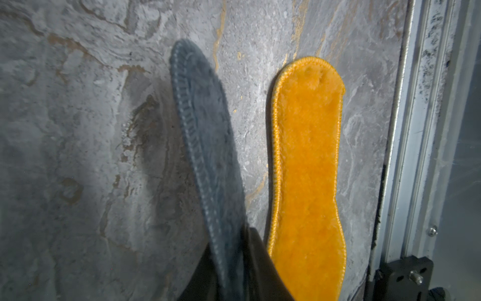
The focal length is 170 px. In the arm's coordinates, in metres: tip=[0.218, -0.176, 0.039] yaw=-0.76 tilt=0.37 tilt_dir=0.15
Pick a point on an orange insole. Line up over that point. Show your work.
Orange insole: pixel (306, 246)
Spot straight below the gripper: (227, 206)
Offset right in the image ≈ 0.070 m
Offset up in the image ≈ -0.043 m
Image right, in the arm's axes = (cos(yaw), sin(yaw)) = (cos(-0.76), sin(-0.76)) = (0.725, -0.689)
Image up, in the arm's axes = (-sin(yaw), cos(yaw)) = (0.689, 0.725)
Move = offset right × image right + offset up × image up = 0.070 × (0.725, -0.689) + (-0.043) × (0.689, 0.725) = (0.021, -0.079) m
New position = tip + move = (0.218, -0.176) + (0.021, -0.079) = (0.239, -0.255) m
Length of the move = √(0.021² + (-0.079)²) = 0.082 m
Lined up already (within 0.02 m)? 0.082 ≥ 0.02, so no
